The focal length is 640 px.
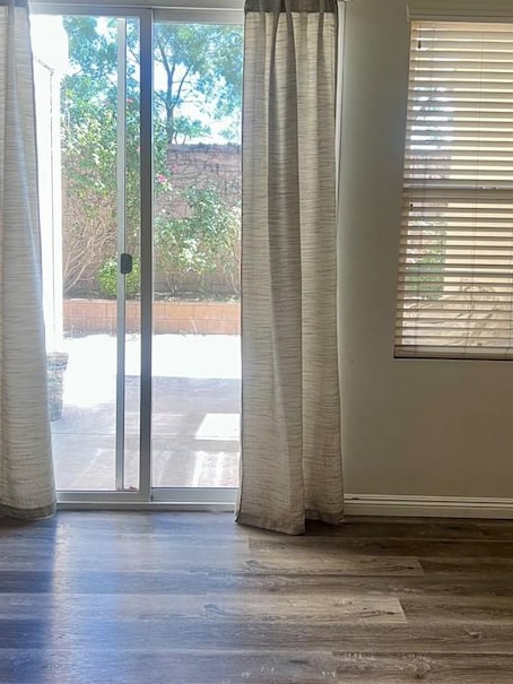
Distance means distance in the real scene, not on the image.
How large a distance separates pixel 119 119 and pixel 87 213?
44cm

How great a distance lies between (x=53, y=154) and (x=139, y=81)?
0.51m

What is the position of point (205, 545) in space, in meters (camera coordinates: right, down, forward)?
(-0.22, 0.86, 2.77)

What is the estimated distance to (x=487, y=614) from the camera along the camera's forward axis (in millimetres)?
2329

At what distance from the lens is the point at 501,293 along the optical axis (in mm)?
2941

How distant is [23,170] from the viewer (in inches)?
106

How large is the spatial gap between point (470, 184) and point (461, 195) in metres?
0.06

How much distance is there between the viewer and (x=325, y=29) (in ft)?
8.55

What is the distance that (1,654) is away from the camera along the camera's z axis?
206 cm

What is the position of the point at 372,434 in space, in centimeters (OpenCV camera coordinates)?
(55, 43, 305)

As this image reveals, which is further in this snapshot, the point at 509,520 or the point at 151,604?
the point at 509,520

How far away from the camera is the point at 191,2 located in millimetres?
2723

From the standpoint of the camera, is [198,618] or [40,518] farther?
[40,518]

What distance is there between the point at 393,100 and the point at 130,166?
121cm

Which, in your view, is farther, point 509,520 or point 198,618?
point 509,520

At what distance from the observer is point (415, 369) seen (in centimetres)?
299

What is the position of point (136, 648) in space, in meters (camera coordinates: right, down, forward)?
(-0.38, 0.97, 2.10)

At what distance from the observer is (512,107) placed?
2789 millimetres

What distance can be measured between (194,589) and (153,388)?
96cm

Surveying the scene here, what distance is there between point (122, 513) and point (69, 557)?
1.48 feet

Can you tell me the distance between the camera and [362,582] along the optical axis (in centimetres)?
252
